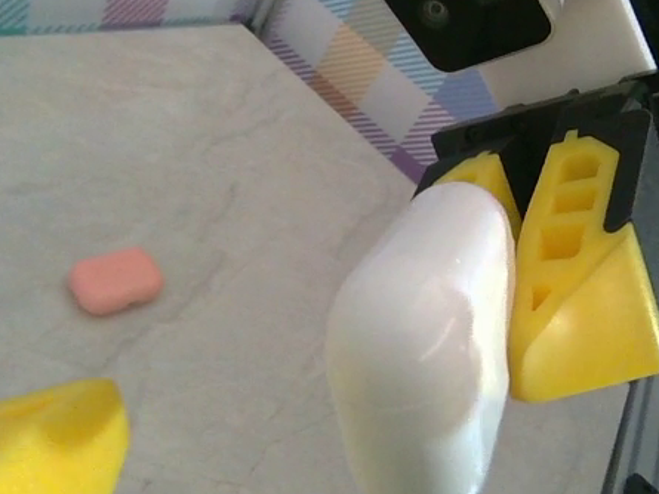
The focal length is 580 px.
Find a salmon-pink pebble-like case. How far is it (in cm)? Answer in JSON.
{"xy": [116, 280], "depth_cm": 41.1}
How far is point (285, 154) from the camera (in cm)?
66.2
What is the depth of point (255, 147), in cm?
64.1
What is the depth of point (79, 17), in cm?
63.7
